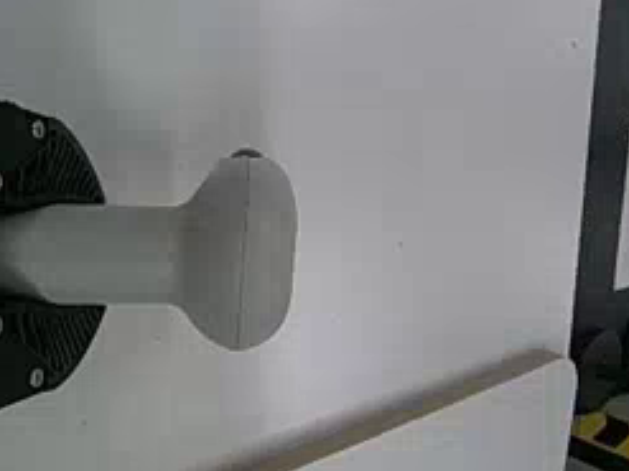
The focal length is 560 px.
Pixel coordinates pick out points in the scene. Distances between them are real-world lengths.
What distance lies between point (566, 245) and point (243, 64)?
1.082 ft

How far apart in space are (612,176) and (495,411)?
1.913 m

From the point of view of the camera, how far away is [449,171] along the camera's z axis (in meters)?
0.373

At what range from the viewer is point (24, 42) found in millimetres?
212

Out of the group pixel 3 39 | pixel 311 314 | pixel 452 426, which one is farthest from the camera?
pixel 452 426

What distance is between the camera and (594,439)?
6.815 feet

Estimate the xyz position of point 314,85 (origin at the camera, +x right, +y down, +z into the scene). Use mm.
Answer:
(-1, -81, 300)

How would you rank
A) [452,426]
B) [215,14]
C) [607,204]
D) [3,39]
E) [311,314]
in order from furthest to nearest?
[607,204]
[452,426]
[311,314]
[215,14]
[3,39]

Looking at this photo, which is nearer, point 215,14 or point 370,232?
point 215,14

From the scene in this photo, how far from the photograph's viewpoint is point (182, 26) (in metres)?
0.251

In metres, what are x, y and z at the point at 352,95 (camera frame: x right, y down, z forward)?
(0.021, -0.079, 0.316)

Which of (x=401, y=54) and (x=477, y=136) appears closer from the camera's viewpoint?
(x=401, y=54)

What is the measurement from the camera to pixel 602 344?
210.4cm

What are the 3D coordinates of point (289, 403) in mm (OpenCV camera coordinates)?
(-15, 97, 315)

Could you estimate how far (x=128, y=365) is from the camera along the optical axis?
0.253 metres

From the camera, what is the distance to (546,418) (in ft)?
1.496

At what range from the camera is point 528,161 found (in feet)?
1.397

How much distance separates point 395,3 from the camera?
0.327 meters

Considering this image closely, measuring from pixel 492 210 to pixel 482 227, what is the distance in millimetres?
17

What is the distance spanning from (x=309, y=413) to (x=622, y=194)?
213.7 cm

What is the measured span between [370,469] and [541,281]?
218 mm

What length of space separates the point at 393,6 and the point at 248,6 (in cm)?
9.8

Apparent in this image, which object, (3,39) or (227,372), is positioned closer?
(3,39)
